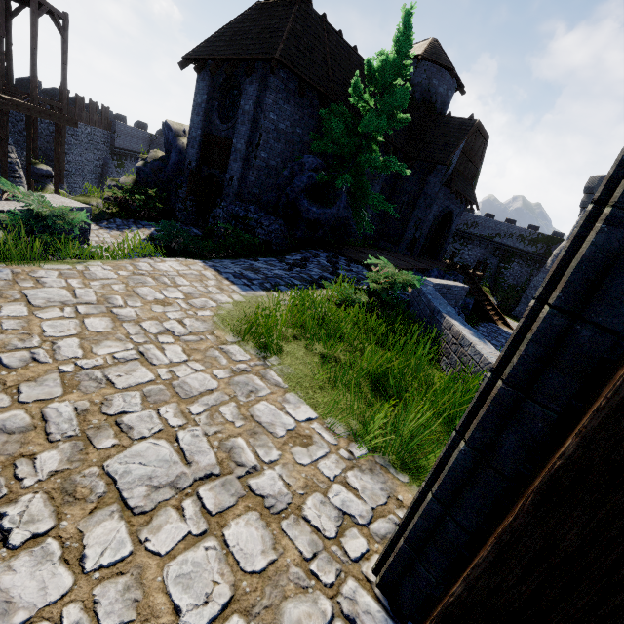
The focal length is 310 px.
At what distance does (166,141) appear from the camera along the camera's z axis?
58.2 feet

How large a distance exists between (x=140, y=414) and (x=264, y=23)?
55.0 ft

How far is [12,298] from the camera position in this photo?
3.36 meters

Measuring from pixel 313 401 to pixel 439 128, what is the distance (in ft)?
75.8

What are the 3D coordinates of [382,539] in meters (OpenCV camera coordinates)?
(0.48, 1.55, 2.13)

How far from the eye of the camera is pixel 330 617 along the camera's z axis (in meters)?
1.65

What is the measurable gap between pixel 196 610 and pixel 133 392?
66.7 inches

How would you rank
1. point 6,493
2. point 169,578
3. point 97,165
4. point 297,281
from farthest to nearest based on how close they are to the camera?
point 97,165, point 297,281, point 6,493, point 169,578

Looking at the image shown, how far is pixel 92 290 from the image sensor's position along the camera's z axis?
405cm

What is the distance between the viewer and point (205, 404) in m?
2.79

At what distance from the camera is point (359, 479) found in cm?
254

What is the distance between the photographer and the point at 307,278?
25.9ft

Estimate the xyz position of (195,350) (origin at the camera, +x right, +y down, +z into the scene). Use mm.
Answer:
(-1334, 441, 3572)

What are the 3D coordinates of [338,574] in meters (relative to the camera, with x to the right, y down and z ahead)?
(0.16, 1.56, 1.85)

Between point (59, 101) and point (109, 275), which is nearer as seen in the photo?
point (109, 275)

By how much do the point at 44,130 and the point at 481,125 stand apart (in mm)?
32696

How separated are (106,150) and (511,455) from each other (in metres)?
43.2

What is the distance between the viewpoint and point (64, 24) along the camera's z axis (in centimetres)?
2280

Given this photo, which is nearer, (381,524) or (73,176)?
(381,524)

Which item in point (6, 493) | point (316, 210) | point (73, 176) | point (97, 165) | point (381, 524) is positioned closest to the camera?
point (6, 493)

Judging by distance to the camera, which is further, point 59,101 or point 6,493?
point 59,101

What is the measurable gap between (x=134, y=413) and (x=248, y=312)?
260 cm

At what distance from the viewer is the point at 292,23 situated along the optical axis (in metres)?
12.3
